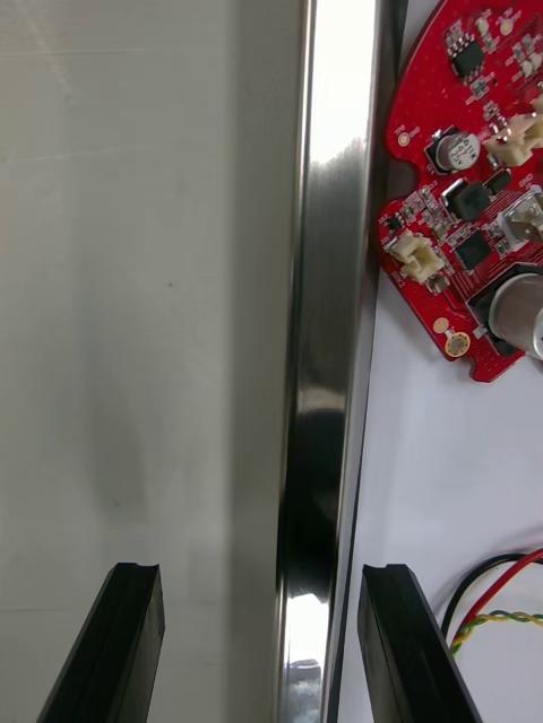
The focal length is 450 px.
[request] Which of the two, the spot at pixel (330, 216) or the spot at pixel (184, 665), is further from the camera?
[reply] spot at pixel (184, 665)
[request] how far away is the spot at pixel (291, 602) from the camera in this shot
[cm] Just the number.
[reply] 8.7
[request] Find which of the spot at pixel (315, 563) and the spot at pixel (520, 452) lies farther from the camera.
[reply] spot at pixel (520, 452)
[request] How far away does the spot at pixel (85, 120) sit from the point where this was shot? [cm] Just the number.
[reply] 8.9
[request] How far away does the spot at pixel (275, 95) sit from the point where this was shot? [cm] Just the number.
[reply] 9.1
